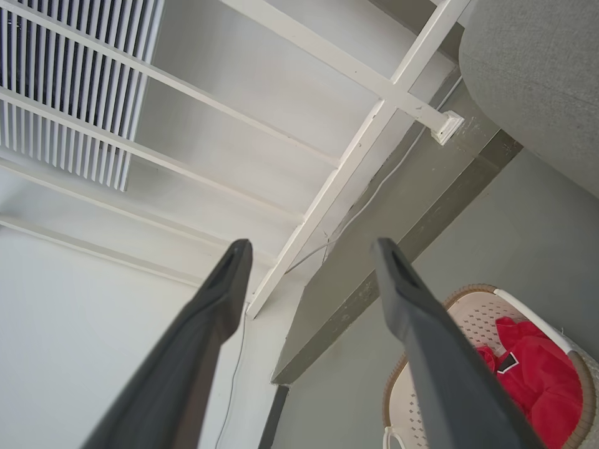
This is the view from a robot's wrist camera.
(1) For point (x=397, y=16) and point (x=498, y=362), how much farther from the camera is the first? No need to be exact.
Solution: 28cm
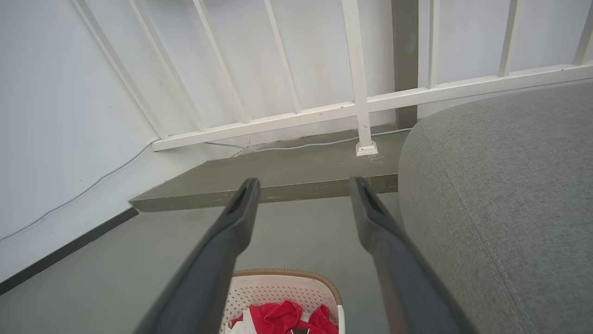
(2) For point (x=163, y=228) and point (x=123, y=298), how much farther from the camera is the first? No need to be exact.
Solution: 22cm
